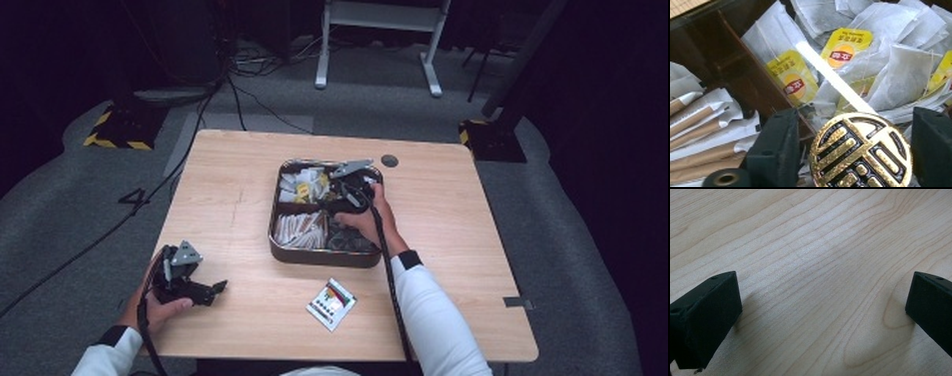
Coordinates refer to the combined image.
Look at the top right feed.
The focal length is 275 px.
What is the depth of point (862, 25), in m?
0.165
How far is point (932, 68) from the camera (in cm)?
16.2
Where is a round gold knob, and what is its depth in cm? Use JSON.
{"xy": [859, 162], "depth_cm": 8.7}
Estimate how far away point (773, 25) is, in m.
0.166
